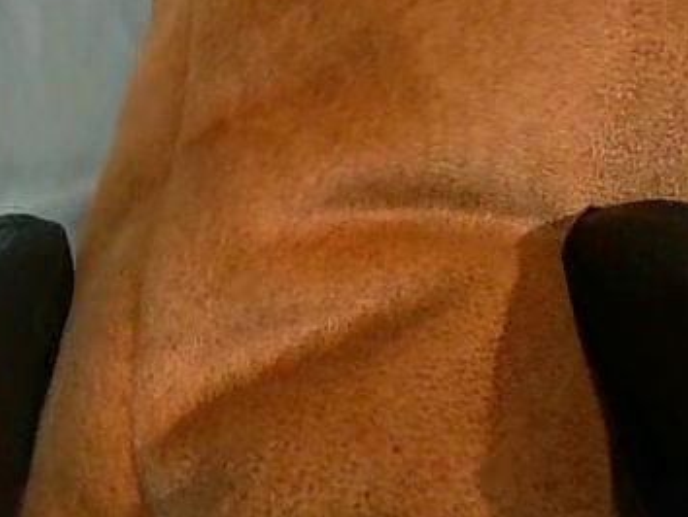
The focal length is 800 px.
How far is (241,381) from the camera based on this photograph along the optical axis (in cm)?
8.2

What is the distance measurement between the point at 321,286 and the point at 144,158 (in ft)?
0.096

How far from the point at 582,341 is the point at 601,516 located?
0.020 metres

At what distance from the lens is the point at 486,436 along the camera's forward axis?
3.36 inches

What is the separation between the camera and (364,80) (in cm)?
9.2

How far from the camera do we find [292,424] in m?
0.081

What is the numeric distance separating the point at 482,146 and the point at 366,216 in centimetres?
1.7

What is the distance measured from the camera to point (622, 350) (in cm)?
8.9

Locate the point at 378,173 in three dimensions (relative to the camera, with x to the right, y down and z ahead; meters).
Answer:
(0.004, -0.010, 0.091)

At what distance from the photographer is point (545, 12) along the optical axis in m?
0.095

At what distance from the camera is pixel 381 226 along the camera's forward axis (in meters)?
0.090

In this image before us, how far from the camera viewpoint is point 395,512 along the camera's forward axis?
3.10 inches

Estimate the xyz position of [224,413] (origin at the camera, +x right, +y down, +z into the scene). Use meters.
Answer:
(-0.012, 0.016, 0.081)

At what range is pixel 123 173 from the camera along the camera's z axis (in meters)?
0.099

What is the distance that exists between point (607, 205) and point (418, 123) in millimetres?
25

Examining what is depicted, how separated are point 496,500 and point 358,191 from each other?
0.035 metres

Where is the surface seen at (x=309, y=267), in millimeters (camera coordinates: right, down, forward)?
(-4, 1, 87)

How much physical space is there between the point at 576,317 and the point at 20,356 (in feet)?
0.207
